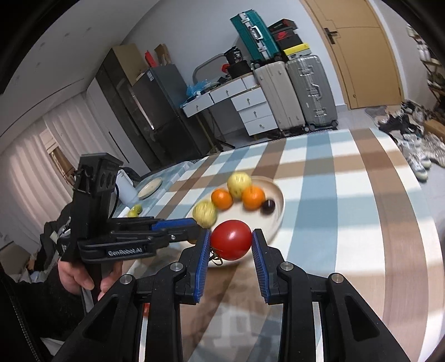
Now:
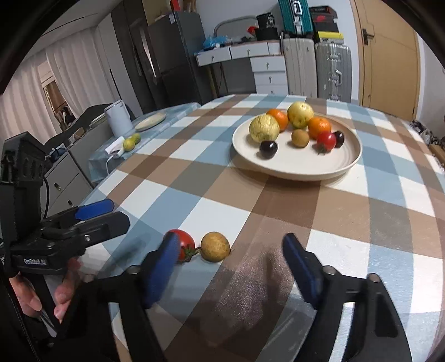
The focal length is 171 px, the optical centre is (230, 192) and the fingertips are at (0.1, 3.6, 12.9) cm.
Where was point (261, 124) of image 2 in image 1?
[197, 214]
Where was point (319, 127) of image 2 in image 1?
[250, 199]
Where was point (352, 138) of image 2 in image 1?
[281, 200]
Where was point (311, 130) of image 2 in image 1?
[244, 202]
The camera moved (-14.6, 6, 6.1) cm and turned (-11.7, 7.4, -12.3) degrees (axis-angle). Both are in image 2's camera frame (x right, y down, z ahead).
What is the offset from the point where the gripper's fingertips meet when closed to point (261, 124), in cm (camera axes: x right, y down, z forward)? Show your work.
In image 1: (197, 214)
Lens distortion: small
Without the rotation = (197, 214) rotated by (11.7, -7.4, 12.3) degrees = (173, 169)
Disparity in x = 173 - 261 = -88 px
Pixels from centre = 173 - 230 = -57 px
Depth = (focal length × move right - pixels from centre × move ahead) / disparity = (171 × (-14.6) - (-57) × 6.1) / (-88) = (-2496.6 - (-347.7)) / (-88) = -2148.9 / (-88) = 24.4 cm
Right of the camera ≈ 4.7 cm
Down from the camera ≈ -10.4 cm
Offset = (right, down, depth) - fingertips = (4.7, -10.4, 24.4) - (0.1, 3.6, 12.9) = (4.6, -14.0, 11.5) cm
Is that point where the fingertips would close? no
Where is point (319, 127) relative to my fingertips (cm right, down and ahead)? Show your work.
In image 1: (250, 199)
Lens distortion: too large to triangulate
Depth by eye ≈ 23.4 cm
Right of the camera ≈ 14.5 cm
Down from the camera ≈ -10.5 cm
Offset = (right, down, depth) - fingertips = (14.5, -10.5, 23.4) - (0.1, 3.6, 12.9) = (14.4, -14.1, 10.5) cm
Is that point where the fingertips would close? no
